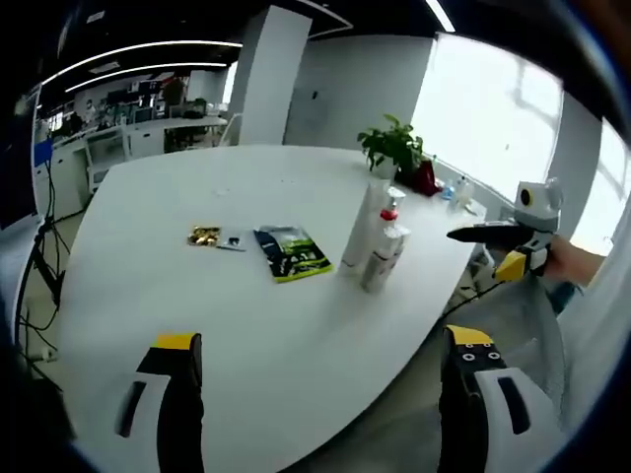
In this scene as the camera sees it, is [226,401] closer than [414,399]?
Yes

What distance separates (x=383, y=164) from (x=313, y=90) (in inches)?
113.58

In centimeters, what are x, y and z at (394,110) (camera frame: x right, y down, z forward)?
(97.1, -162.7, 222.9)

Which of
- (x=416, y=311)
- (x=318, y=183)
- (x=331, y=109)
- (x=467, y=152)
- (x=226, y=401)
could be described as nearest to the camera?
(x=226, y=401)

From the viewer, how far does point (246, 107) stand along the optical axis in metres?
2.304

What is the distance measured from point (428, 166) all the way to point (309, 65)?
331.9 cm

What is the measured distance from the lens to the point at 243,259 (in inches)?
14.24

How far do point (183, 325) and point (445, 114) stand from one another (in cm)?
278.0

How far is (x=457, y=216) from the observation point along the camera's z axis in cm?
91.5

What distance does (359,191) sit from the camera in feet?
2.583

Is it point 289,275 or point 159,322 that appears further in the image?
point 289,275

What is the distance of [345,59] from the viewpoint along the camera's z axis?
2.362m

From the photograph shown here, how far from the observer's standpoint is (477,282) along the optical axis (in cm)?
112.1

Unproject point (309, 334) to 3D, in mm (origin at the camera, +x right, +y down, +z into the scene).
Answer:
(-15, 137, 271)

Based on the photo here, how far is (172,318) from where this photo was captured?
0.226 metres

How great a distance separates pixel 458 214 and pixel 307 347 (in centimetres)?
106.6

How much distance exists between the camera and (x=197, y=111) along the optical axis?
2.158 meters
